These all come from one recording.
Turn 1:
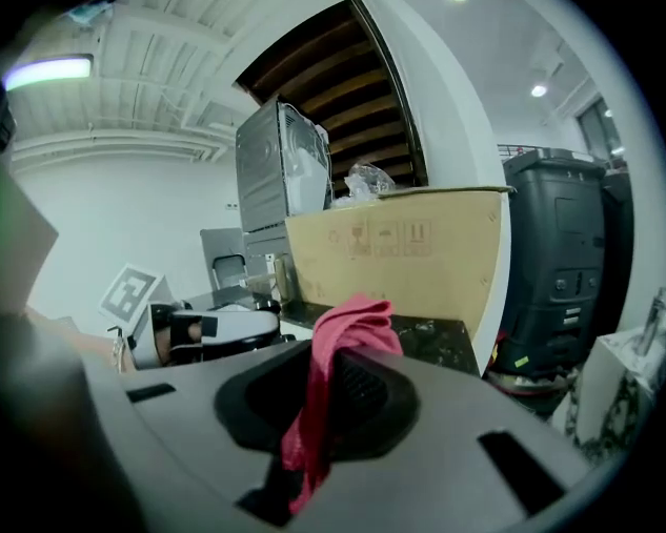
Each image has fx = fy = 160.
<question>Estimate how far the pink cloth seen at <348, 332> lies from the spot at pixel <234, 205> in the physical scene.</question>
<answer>290.9 centimeters.</answer>
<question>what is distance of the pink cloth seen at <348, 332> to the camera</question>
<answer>10.3 centimeters.</answer>
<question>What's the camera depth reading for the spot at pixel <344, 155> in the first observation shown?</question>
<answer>172.7 centimeters.</answer>
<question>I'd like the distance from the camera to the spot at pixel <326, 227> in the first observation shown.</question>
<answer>37.5 centimeters.</answer>
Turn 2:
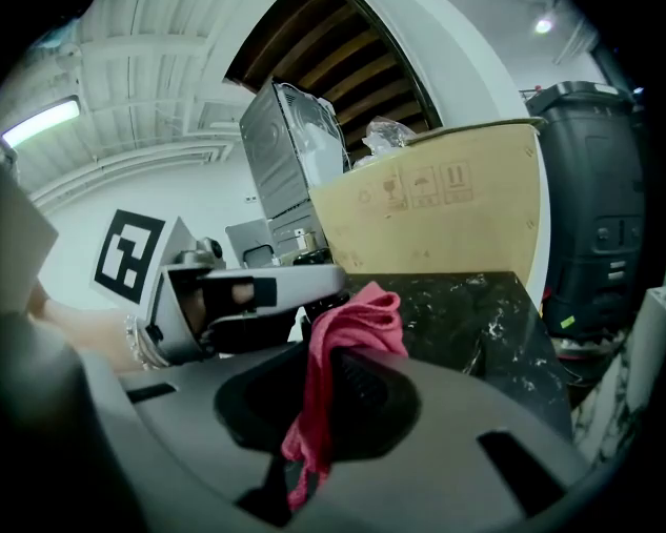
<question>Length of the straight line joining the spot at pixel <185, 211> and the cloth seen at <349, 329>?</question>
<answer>270.6 centimeters.</answer>
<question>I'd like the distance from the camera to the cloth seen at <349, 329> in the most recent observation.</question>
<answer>10.3 centimeters.</answer>
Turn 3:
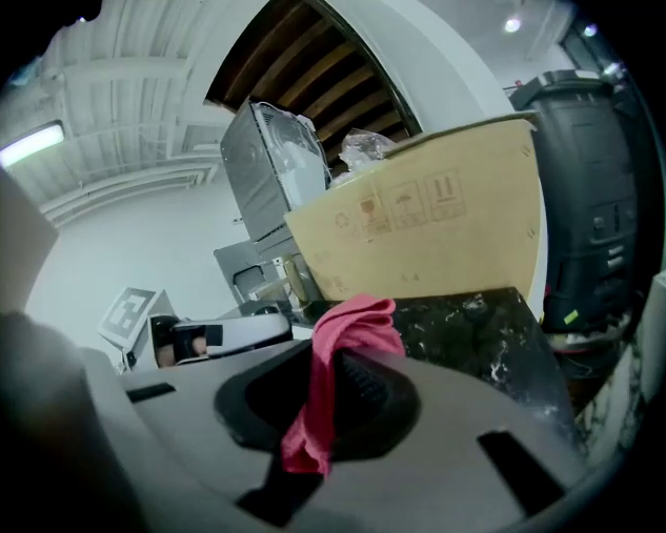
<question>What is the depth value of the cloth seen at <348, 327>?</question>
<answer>10.6 centimeters.</answer>
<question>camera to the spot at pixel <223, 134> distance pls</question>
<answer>138.6 centimeters.</answer>
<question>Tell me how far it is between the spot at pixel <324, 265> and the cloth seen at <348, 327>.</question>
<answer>29.8 centimeters.</answer>
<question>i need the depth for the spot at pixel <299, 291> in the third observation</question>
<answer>44.6 centimeters.</answer>
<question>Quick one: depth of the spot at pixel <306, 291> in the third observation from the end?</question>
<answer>49.7 centimeters.</answer>
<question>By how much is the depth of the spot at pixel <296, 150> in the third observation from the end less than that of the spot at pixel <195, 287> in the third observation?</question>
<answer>92.8 centimeters.</answer>
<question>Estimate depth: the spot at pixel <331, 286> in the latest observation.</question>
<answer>42.5 centimeters.</answer>
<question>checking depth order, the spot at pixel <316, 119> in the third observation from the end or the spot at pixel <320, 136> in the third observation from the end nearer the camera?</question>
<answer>The spot at pixel <320, 136> in the third observation from the end.</answer>
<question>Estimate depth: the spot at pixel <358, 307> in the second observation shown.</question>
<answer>10.7 centimeters.</answer>
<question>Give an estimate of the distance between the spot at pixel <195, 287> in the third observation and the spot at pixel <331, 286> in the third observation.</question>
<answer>231.0 centimeters.</answer>
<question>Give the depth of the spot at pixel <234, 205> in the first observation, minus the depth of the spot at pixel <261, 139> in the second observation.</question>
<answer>147.4 centimeters.</answer>
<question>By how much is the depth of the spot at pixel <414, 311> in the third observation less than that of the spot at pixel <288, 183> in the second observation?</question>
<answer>54.9 centimeters.</answer>
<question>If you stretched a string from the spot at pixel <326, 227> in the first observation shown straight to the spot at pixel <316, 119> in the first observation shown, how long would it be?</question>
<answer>181.4 centimeters.</answer>
